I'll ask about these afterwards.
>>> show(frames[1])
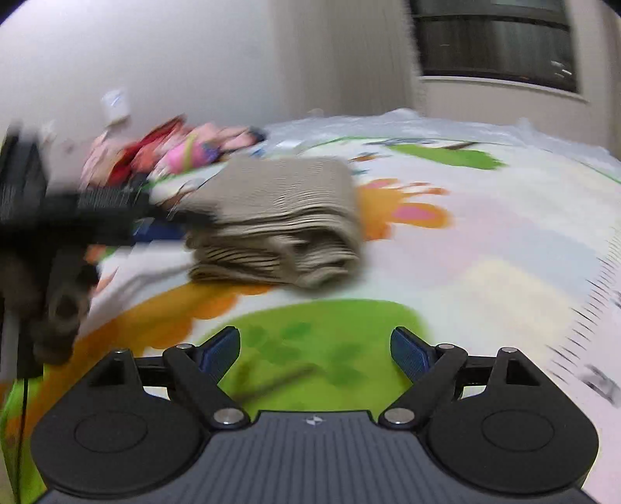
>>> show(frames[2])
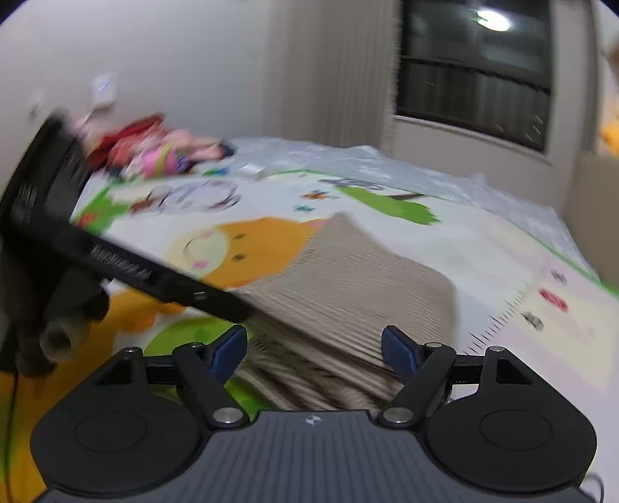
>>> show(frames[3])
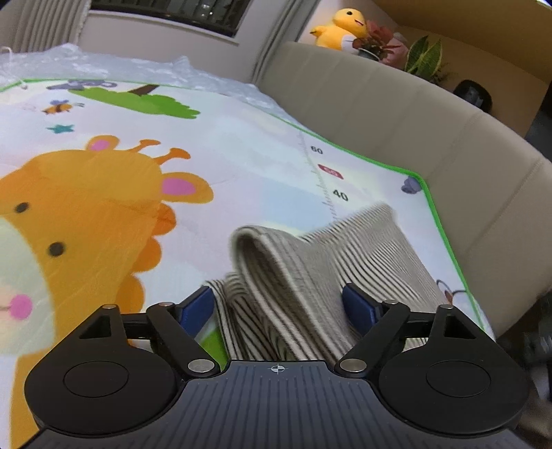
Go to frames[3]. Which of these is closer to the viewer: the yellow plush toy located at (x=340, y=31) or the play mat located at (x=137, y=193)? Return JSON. {"answer": "play mat"}
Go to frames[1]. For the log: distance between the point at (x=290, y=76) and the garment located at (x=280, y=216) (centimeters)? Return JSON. {"answer_cm": 196.1}
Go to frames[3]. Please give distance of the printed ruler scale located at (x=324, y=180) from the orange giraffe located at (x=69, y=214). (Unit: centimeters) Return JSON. {"answer_cm": 38.2}
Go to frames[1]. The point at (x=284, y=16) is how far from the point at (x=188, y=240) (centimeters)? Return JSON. {"answer_cm": 211.3}
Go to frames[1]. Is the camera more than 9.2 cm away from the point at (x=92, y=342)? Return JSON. {"answer": true}
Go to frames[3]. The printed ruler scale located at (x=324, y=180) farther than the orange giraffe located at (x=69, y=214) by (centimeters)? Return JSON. {"answer_cm": 28.7}
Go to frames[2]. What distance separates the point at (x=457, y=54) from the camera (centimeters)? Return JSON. {"answer_cm": 158.7}
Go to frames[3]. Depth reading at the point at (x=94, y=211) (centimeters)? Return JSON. {"answer_cm": 16.7}
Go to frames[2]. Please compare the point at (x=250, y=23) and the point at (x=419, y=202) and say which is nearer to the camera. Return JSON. {"answer": "point at (x=419, y=202)"}
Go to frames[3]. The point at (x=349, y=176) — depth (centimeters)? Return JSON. {"answer_cm": 52.9}
